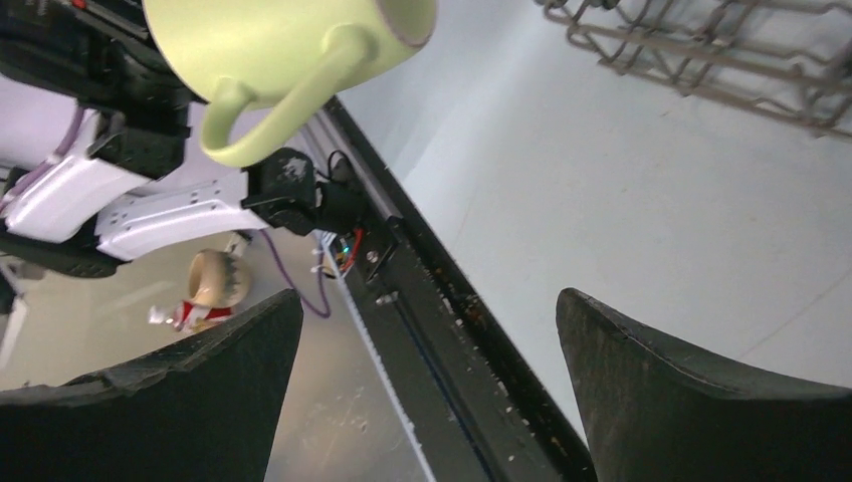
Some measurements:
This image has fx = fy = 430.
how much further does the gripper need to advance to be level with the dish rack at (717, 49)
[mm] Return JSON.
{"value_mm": 213}
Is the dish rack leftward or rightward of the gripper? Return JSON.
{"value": "right"}
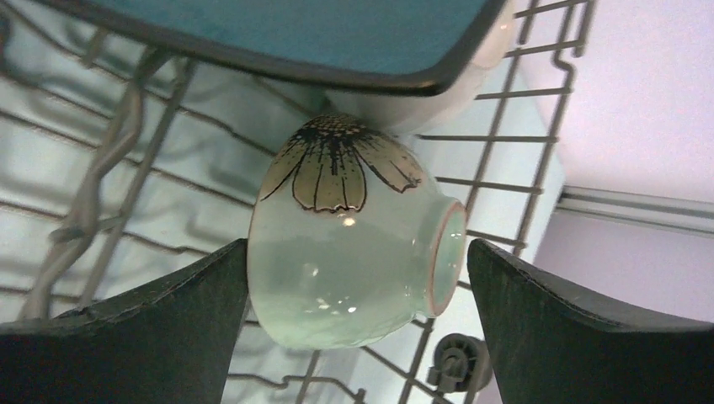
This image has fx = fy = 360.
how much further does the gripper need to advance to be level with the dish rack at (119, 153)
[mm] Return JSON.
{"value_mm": 26}
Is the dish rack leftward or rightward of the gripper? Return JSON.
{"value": "left"}
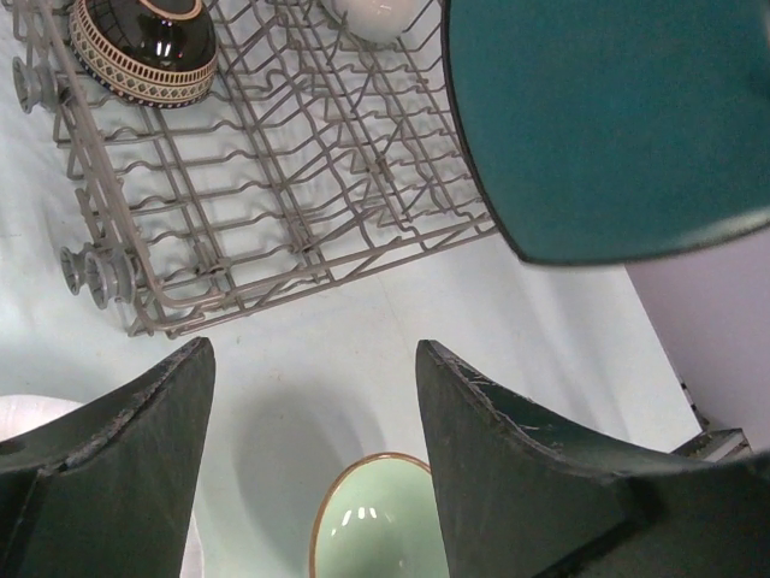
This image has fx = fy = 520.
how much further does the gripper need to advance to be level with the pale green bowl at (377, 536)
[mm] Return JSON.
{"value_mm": 11}
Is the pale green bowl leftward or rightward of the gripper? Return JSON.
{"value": "right"}
